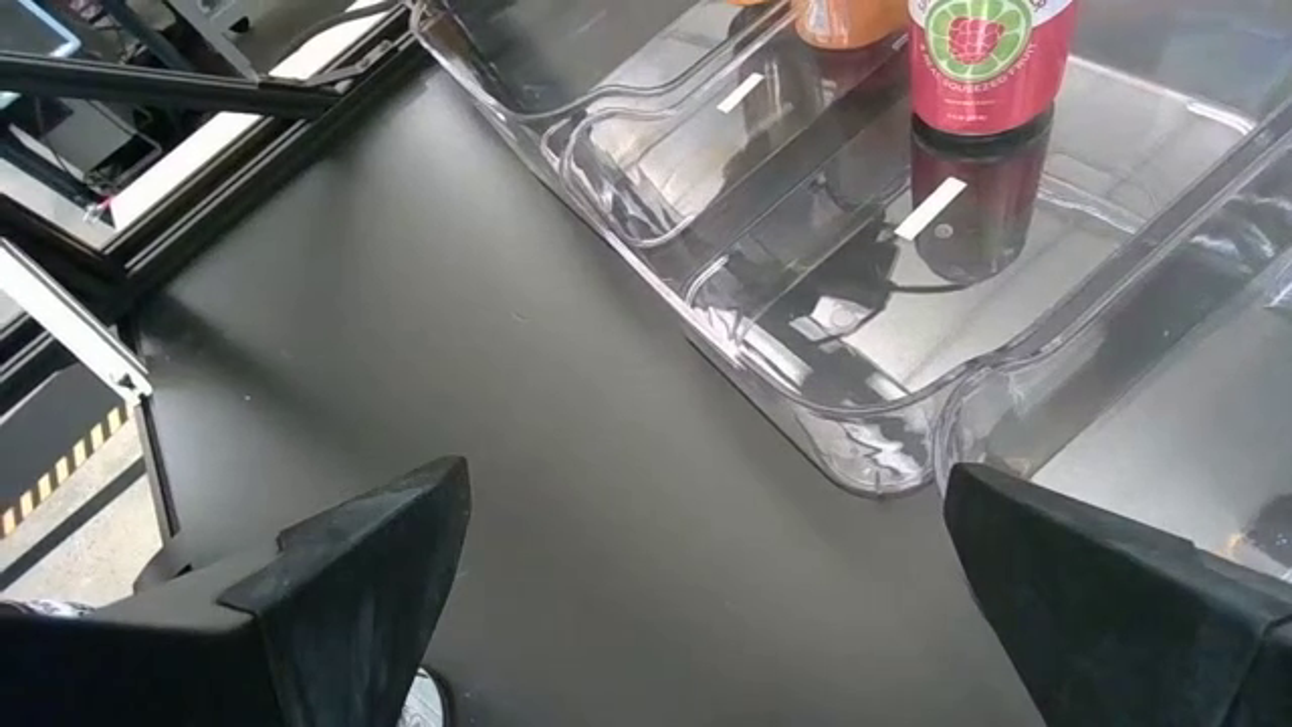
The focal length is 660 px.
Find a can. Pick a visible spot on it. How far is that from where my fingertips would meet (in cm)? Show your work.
Where the fingertips would meet: at (712, 479), depth ~ 10.9 cm
Can: at (990, 43), depth ~ 26.0 cm
Ahead = object depth - fingertip depth = 26.0 - 10.9 = 15.1 cm
Right of the fingertips ~ 12.6 cm
Down from the fingertips ~ -14.8 cm
Total distance = sqrt(ahead**2 + right**2 + down**2) = sqrt(15.1**2 + 12.6**2 + (-14.8)**2) = 24.6 cm
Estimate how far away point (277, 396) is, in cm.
40.5
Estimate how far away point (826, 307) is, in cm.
30.1
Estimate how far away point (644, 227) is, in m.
0.36
